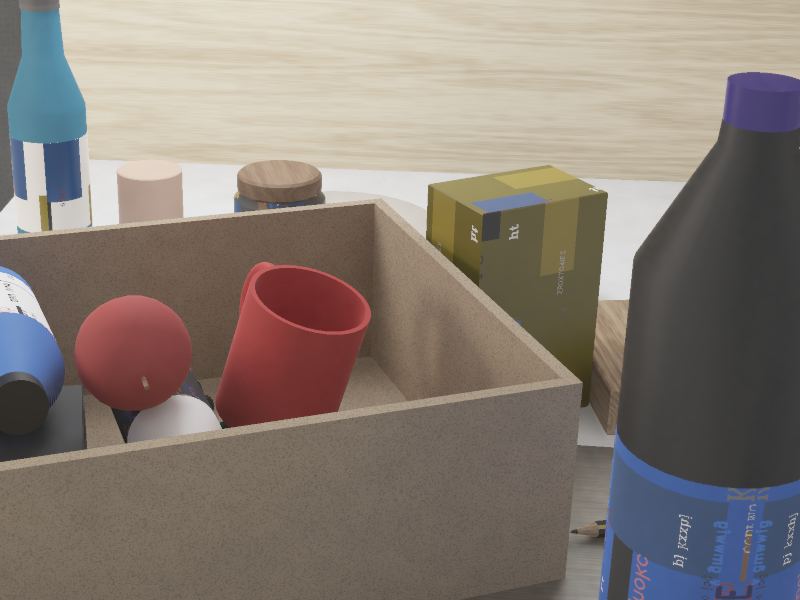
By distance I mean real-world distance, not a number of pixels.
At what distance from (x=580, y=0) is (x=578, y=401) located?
2.343 feet

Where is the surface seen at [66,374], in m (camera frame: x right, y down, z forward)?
(-0.222, 0.050, 0.950)

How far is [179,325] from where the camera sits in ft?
2.512

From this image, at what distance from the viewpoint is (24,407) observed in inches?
28.71

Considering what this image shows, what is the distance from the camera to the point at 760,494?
577 mm

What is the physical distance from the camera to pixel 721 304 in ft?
1.797

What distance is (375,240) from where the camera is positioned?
3.255 ft

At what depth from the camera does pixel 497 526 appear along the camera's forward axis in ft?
2.474

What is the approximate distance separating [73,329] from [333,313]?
18.7 cm

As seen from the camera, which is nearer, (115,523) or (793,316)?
(793,316)

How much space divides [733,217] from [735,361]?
2.20 inches

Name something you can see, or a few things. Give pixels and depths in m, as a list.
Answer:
- mug [287, 352]: 0.813 m
- cylinder [149, 191]: 1.203 m

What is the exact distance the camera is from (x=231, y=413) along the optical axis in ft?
2.776

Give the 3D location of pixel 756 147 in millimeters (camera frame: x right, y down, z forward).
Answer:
(137, -59, 549)

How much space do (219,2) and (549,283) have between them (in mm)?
601

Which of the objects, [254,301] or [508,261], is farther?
[508,261]

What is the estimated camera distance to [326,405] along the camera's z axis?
84.2 centimetres

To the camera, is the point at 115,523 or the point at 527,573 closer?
the point at 115,523
